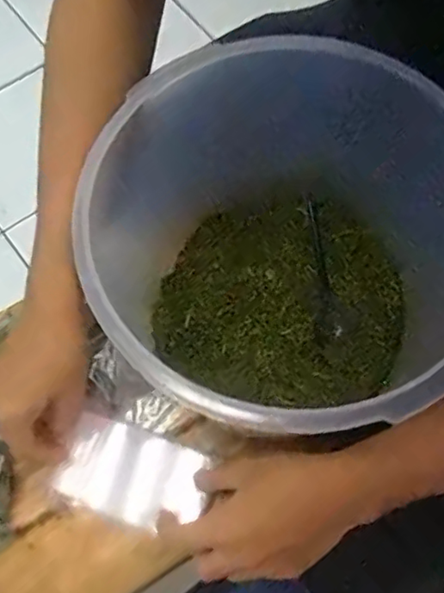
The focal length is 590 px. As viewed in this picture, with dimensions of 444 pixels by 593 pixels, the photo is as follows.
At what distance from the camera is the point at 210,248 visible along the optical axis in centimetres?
56.2

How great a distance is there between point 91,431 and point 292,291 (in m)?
0.222

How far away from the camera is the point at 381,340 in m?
0.517

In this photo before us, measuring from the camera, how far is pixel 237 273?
0.557 metres

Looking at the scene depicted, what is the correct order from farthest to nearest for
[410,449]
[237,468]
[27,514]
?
[27,514]
[237,468]
[410,449]

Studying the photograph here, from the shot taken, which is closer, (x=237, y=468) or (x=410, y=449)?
(x=410, y=449)

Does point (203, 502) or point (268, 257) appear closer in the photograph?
point (203, 502)

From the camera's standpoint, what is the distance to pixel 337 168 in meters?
0.552

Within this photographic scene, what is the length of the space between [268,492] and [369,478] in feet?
0.244

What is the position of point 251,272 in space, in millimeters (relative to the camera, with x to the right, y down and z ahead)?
(28, -23, 557)

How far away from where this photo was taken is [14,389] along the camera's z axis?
0.445 metres

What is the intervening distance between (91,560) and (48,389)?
172mm

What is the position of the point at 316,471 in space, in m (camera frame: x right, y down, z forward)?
(0.067, 0.124, 0.418)

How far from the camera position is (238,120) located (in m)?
0.544

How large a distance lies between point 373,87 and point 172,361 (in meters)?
0.306

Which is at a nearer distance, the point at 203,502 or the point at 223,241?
the point at 203,502

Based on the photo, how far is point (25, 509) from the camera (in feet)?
1.709

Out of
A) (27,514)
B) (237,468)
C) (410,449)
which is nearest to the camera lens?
(410,449)

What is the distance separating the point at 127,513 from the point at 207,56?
364mm

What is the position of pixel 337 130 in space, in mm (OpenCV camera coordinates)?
(107, -153, 544)

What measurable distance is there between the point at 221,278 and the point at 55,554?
281mm

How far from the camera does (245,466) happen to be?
0.462 metres

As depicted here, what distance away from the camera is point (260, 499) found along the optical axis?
1.405 ft
